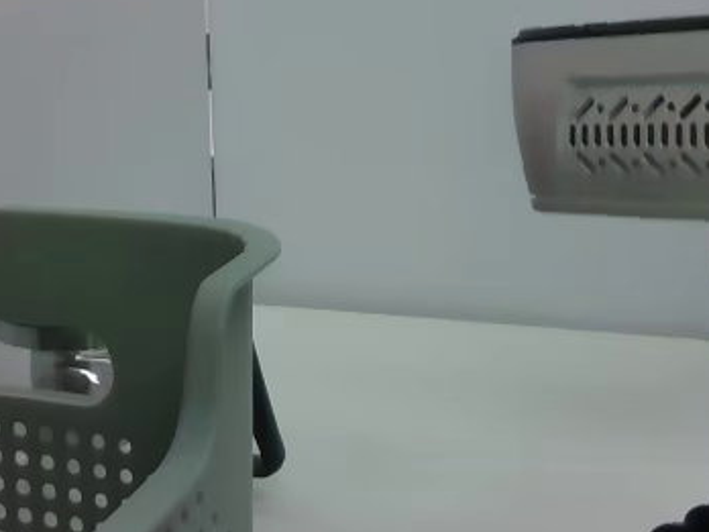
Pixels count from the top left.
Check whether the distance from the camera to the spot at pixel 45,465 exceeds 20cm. yes
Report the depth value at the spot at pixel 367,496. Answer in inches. 24.6in
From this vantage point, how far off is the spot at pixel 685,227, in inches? 34.5in
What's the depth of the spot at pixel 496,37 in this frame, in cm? 88.4cm
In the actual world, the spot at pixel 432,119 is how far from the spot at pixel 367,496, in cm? 36.6cm
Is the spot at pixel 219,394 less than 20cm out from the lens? no
